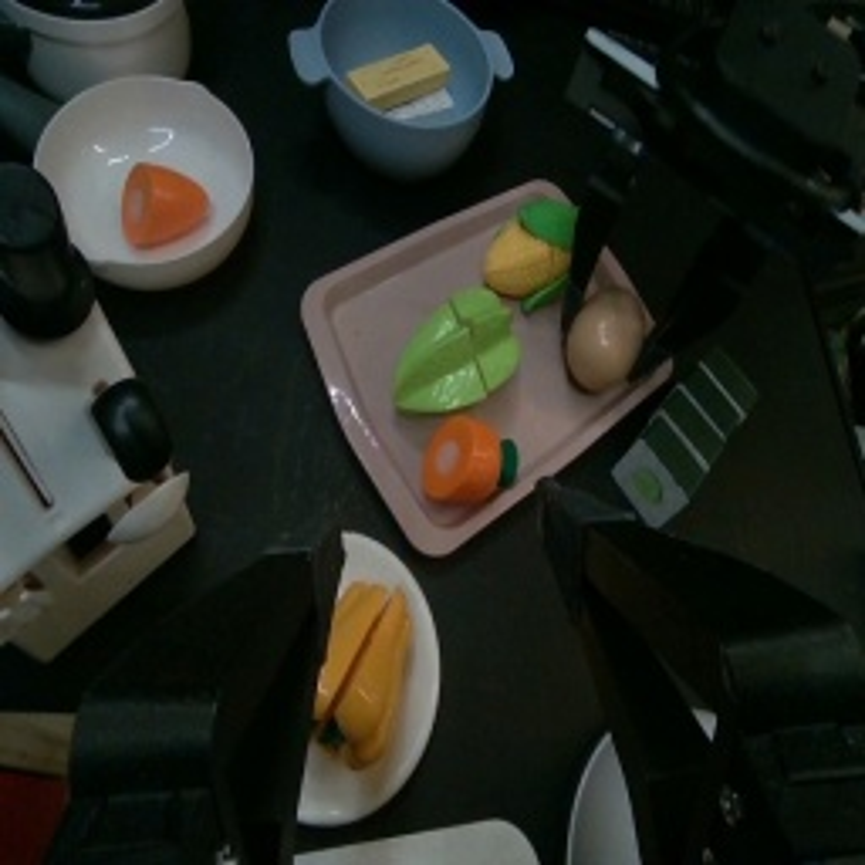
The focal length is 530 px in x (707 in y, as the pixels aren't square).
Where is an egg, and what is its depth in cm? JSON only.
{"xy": [609, 342], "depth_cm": 30.9}
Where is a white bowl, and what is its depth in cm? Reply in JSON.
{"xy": [99, 160], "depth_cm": 32.4}
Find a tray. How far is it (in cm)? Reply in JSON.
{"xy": [366, 322], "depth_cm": 33.5}
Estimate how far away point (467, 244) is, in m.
0.373
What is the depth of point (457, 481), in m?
0.272
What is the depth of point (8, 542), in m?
0.167
